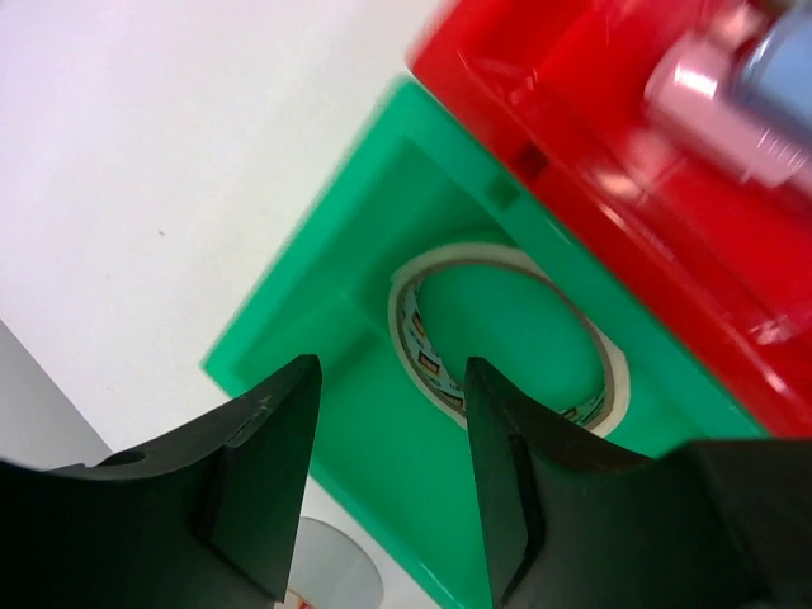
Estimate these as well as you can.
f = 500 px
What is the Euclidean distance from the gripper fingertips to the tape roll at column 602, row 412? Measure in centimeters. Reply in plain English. From the end effector fingertips to the tape roll at column 602, row 412 it is 8.7 centimeters.
